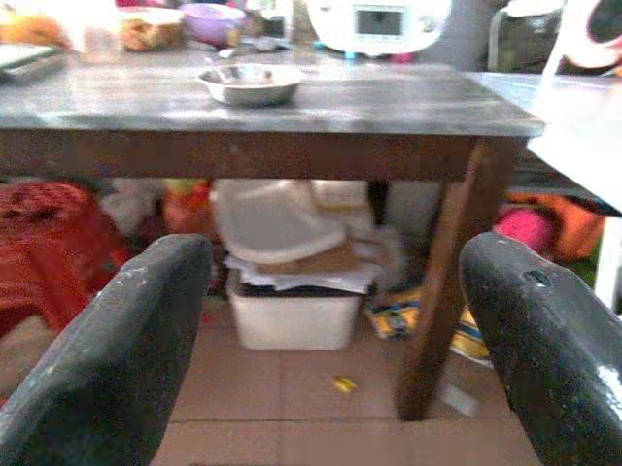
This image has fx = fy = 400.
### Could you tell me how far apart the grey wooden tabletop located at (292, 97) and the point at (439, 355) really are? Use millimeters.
568 mm

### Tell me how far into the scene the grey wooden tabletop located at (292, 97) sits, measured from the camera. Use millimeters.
547 mm

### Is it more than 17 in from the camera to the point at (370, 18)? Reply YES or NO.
YES

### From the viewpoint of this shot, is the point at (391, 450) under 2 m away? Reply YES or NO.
YES

